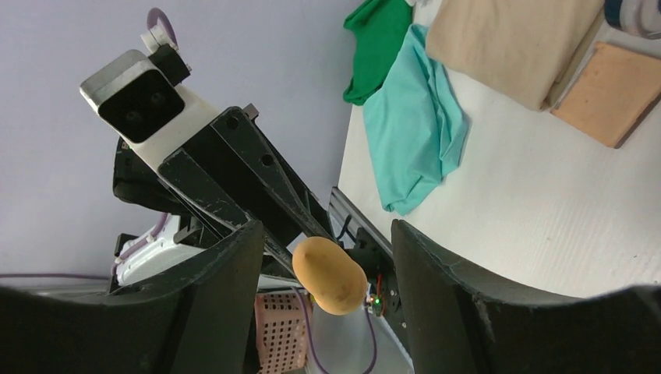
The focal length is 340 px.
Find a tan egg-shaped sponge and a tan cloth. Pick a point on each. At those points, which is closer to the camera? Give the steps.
Tan egg-shaped sponge: pixel (329, 273), depth ≈ 15.9 cm
Tan cloth: pixel (503, 40), depth ≈ 36.1 cm
Compare the depths: 15.9 < 36.1
Closer to the camera: tan egg-shaped sponge
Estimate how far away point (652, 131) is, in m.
0.252
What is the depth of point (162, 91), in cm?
20.6
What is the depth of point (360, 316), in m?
0.685
